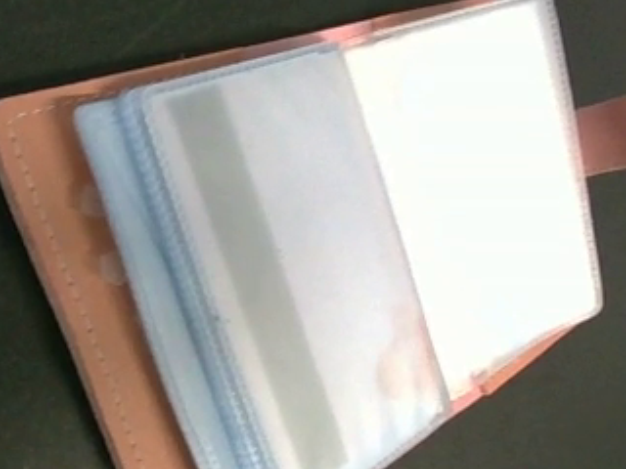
<question>Less than 30 cm between the lens and the surface at 149,403? Return JSON.</question>
<answer>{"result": true}</answer>
<question>Along the viewing direction, how far away is the surface at 272,442 in cm? Return JSON.</question>
<answer>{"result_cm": 15.4}</answer>
<question>How far away from the viewer does the surface at 259,126 sit in cm? Return JSON.</question>
<answer>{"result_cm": 16.0}</answer>
